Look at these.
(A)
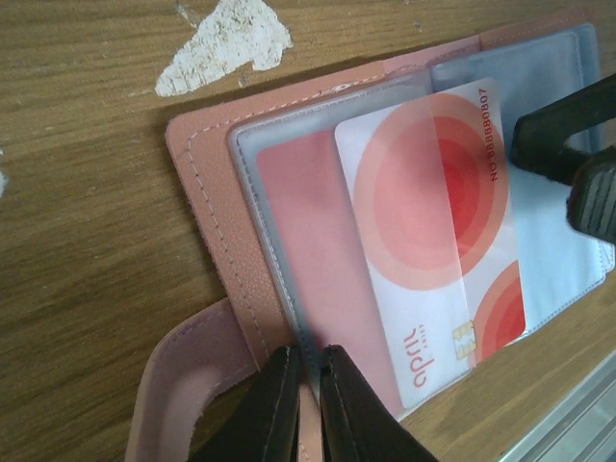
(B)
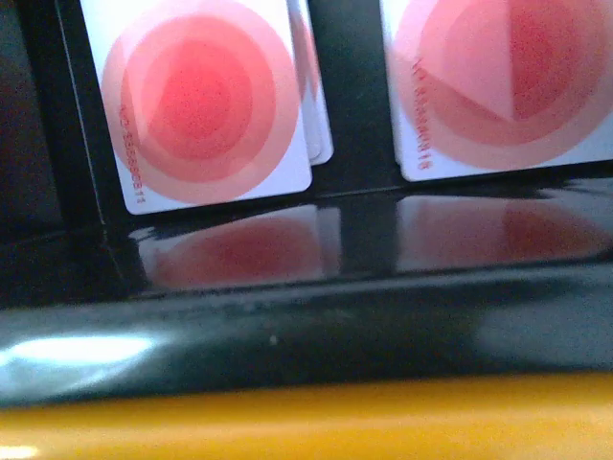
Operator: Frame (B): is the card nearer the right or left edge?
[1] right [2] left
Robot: [2] left
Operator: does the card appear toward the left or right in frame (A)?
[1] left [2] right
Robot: [2] right
